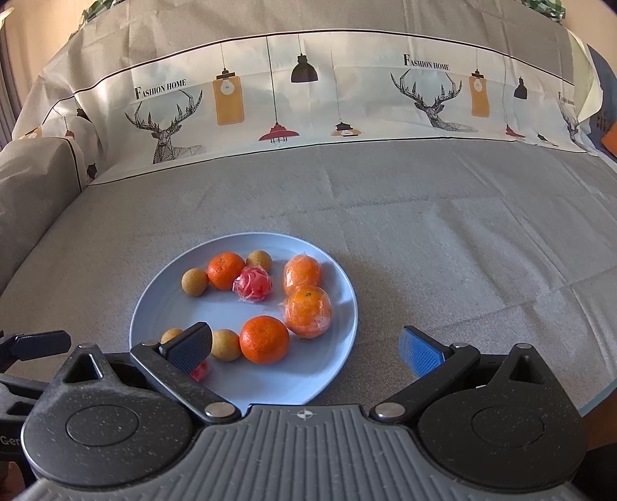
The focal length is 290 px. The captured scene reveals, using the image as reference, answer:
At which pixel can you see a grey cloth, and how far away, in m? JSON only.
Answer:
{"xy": [424, 239], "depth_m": 0.315}

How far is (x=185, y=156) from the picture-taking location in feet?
1.74

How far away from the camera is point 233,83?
525 millimetres

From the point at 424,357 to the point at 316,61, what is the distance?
620 millimetres

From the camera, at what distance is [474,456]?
1.48 inches

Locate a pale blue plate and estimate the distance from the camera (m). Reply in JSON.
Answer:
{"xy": [154, 308], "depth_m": 0.248}

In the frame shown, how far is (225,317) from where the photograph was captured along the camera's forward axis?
0.838 feet

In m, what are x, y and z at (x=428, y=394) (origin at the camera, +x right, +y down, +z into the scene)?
(0.031, 0.034, 0.061)

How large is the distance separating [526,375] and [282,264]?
24.3cm

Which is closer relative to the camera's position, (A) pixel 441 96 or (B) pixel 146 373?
(B) pixel 146 373

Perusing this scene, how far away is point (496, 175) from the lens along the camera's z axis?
0.41 m

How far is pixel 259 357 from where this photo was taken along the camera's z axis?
0.661ft

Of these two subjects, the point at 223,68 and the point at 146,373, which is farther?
the point at 223,68

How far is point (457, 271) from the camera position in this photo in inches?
10.83

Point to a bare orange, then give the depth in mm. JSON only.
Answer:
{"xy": [264, 339], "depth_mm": 203}

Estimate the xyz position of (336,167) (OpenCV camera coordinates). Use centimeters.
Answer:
(5.0, -14.6, 44.4)

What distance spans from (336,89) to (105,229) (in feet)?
1.73

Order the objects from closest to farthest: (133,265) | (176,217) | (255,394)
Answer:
1. (255,394)
2. (133,265)
3. (176,217)

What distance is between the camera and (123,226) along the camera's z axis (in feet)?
1.25

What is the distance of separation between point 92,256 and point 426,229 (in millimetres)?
453
